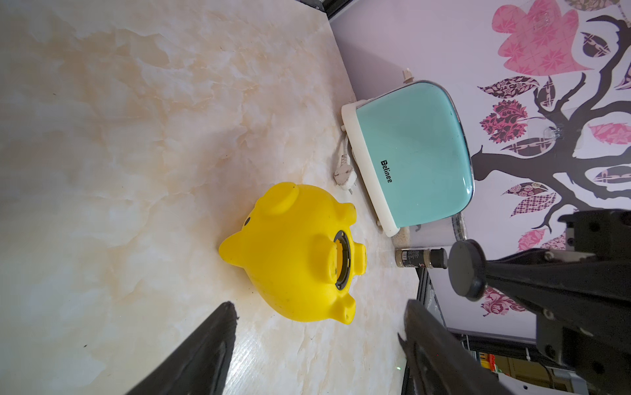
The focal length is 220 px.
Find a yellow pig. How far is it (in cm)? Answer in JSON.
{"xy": [293, 252], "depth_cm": 16.4}
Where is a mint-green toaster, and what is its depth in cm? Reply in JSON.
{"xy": [416, 154], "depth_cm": 40.7}
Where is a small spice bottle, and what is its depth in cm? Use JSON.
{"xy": [420, 257], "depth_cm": 50.9}
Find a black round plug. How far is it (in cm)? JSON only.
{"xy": [466, 270], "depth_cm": 15.0}
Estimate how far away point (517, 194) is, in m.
0.55
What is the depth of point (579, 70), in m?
0.42
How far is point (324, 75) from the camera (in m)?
0.43
